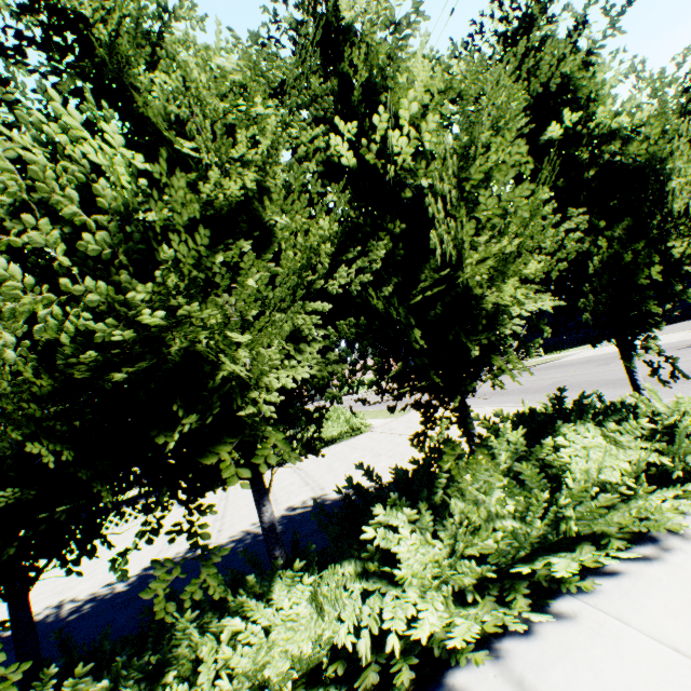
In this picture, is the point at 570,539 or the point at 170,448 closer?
the point at 170,448

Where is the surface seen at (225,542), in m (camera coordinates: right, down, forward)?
(-2.65, 4.33, 7.60)

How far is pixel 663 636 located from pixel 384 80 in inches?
215

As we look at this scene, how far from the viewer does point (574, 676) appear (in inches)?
95.4

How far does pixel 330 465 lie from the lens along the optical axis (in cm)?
1190

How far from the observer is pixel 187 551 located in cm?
780

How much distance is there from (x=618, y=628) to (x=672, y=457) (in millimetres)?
2734

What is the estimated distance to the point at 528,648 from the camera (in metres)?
2.74

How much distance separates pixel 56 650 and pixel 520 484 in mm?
7163

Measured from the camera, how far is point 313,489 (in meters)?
9.61

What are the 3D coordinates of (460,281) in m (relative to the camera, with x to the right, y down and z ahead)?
(1.09, -0.61, 3.28)

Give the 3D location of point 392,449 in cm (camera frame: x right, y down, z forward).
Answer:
(156, 345, 1145)

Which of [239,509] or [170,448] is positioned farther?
[239,509]

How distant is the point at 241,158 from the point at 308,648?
4.69 m

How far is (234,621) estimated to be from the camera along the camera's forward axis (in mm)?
2803

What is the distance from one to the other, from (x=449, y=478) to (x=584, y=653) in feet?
5.19

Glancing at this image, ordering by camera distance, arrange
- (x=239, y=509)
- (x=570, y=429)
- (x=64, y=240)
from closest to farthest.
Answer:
(x=64, y=240)
(x=570, y=429)
(x=239, y=509)

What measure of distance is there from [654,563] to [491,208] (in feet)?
11.8

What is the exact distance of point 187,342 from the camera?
2.43 metres

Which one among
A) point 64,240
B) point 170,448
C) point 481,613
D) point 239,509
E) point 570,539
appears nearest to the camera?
point 170,448

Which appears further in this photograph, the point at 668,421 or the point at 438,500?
the point at 668,421

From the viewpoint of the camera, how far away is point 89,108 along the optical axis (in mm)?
2520

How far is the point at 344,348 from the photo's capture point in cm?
284
